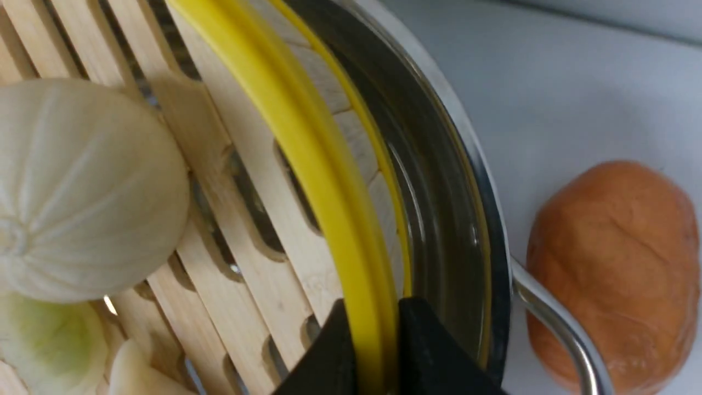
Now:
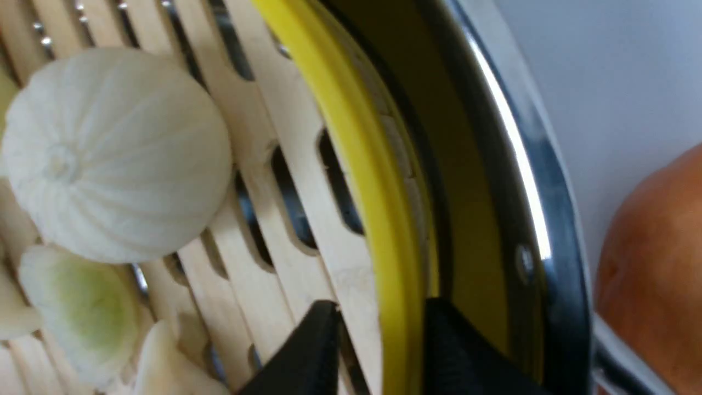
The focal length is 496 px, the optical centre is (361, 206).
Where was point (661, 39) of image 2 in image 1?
[564, 101]
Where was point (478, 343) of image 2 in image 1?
on the gripper
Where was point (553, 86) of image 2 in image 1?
[497, 132]
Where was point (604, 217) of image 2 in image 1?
[534, 218]
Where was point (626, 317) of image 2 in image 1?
[543, 274]
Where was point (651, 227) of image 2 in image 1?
[555, 218]
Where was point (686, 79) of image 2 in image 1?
[581, 127]
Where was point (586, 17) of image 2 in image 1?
[515, 88]
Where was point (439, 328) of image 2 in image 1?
on the gripper
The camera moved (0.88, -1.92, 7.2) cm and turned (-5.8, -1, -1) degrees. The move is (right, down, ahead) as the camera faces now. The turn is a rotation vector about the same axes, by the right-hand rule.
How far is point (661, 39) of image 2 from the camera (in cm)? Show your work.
Same point in image 1: (564, 101)
Lens distortion: small
Without the rotation = (564, 101) rotated by (5.8, 1, 1) degrees = (582, 50)
Shift in x = 582 - 661 = -79 px
Pixels from centre = 582 - 361 = 221 px
Depth = (focal length * move right - pixels from centre * move ahead) / shift = (496 * 0.88 - 221 * 7.2) / (-79) = (436.48 - 1591.2) / (-79) = -1154.72 / (-79) = 14.6 cm
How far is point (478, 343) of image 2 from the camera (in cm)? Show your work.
Same point in image 1: it moves with the camera, so can't triangulate
Estimated depth ≈ 9.2 cm
